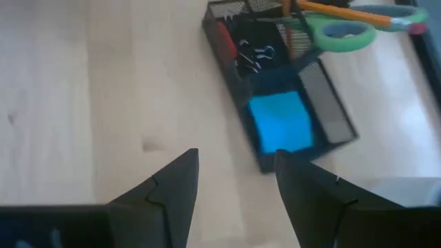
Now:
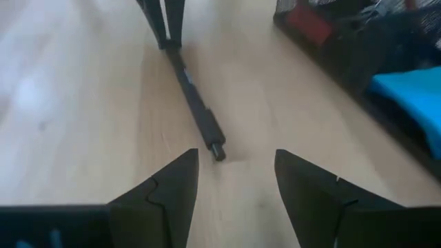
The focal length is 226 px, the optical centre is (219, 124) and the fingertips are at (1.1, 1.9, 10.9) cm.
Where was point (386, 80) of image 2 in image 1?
[255, 102]
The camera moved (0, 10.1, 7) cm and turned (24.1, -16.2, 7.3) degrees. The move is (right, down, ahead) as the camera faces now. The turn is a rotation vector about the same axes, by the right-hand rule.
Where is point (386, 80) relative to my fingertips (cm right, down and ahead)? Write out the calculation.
Match in image 1: (255, 102)
Lens distortion: small
Corrected for the turn = (255, 102) rotated by (-24.1, 16.2, -7.3) degrees = (333, 193)
Disparity in y = 193 − 80 = 113 px
Pixels from centre = 193 − 124 = 69 px
Depth = (focal length × move down − pixels from centre × move ahead) ÷ disparity = (226 × 10.1 − 69 × 7) ÷ 113 = (2282.6 − 483) ÷ 113 = 1799.6 ÷ 113 = 15.9 cm
Right of the camera ≈ 12.0 cm
Down from the camera ≈ -3.2 cm
From the fingertips = (right, down, depth) − fingertips = (12.0, -3.2, 15.9) − (1.1, 1.9, 10.9) = (10.9, -5.1, 5.0) cm
If I closed now, would that point be between the fingertips? no
